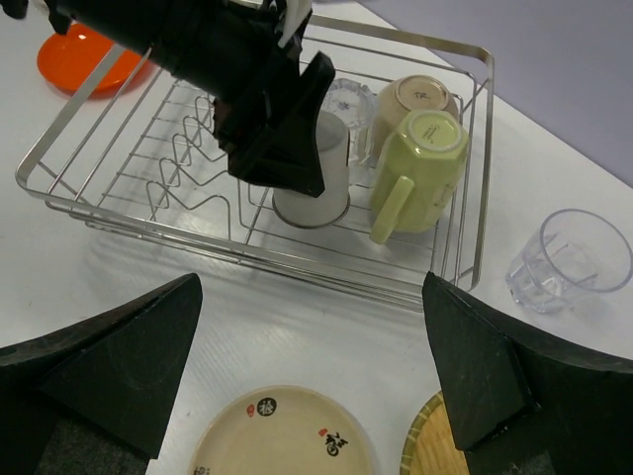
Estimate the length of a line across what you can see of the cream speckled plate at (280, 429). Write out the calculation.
Real size: about 13.2 cm
Opposite edges: (208, 430), (361, 430)
Apparent size = 361 - 208 = 153 px
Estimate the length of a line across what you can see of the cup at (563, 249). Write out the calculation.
Real size: about 8.0 cm
Opposite edges: (551, 215), (580, 298)
Apparent size = sqrt((580 - 551)^2 + (298 - 215)^2) = 88 px
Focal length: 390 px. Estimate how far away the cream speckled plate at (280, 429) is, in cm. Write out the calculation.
Distance = focal length * real size / apparent size = 390 * 13.2 / 153 = 33.6 cm
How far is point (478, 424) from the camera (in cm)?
9.6
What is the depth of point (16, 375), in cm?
6.2
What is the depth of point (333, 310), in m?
0.399
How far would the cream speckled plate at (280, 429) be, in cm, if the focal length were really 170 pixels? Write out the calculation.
Distance = focal length * real size / apparent size = 170 * 13.2 / 153 = 14.7 cm
